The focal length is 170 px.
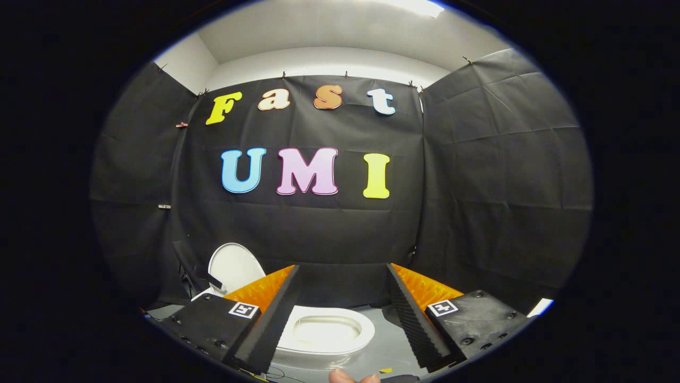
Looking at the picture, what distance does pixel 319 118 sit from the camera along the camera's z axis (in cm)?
103.1

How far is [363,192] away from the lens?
103.2 centimetres

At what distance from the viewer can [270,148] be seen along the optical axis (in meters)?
1.007

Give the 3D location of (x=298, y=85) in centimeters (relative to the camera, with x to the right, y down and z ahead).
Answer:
(-36.2, -96.9, 102.8)

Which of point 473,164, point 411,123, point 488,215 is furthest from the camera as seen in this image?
point 411,123

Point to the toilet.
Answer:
[324,332]

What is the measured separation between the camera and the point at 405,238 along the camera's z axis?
1.042m

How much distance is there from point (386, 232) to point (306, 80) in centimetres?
142.5

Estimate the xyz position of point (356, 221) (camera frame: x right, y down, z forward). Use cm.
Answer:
(7.2, 18.6, 102.9)

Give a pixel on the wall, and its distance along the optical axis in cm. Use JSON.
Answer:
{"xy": [319, 234], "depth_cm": 101.7}

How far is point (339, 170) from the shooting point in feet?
3.374

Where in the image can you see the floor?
[393,351]

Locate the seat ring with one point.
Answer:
(361, 332)

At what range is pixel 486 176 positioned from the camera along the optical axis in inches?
23.79

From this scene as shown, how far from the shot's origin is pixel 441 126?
0.900m

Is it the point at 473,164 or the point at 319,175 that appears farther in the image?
the point at 319,175

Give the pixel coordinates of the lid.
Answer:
(234, 266)

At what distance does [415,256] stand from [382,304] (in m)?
0.532

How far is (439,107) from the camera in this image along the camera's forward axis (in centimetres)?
89.9

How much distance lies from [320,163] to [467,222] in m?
0.922

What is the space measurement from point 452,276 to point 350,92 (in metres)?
1.533

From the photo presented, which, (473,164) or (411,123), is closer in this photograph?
(473,164)
